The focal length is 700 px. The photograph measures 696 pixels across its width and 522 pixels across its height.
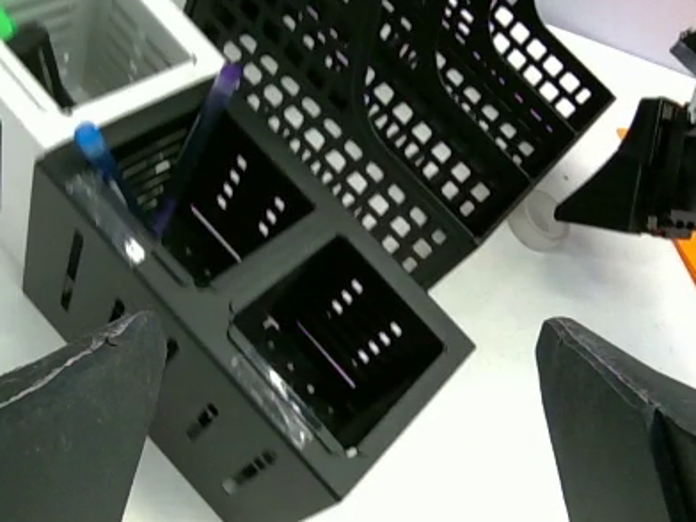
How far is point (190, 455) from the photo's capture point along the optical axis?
35.6cm

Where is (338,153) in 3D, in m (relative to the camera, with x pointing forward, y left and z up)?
(0.483, 0.006, 0.074)

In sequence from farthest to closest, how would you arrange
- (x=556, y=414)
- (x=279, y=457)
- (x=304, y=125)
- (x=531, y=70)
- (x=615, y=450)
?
1. (x=531, y=70)
2. (x=304, y=125)
3. (x=279, y=457)
4. (x=556, y=414)
5. (x=615, y=450)

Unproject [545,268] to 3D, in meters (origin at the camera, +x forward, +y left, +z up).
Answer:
(0.577, -0.166, -0.007)

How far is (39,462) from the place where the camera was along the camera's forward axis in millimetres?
100

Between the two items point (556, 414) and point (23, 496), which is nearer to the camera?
point (23, 496)

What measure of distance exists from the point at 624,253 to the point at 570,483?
0.552 metres

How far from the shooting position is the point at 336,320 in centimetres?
38.3

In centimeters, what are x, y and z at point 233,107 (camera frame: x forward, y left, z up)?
(34.8, 5.7, 7.6)

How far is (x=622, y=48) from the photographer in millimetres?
818

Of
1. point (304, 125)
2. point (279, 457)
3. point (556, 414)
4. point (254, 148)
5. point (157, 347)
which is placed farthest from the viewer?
point (304, 125)

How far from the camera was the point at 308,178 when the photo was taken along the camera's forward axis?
345 mm

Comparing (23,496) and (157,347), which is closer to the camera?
(23,496)

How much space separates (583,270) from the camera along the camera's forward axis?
0.595 meters

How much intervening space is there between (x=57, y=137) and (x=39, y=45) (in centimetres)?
5.5

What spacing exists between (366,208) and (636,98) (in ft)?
1.506

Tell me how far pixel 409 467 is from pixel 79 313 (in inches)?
8.66

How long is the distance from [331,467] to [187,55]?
212 millimetres

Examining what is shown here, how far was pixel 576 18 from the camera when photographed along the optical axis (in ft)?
2.546

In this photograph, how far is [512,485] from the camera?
465 mm

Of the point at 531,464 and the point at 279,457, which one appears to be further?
the point at 531,464

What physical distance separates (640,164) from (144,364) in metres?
0.441

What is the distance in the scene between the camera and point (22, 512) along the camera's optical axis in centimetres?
9.6
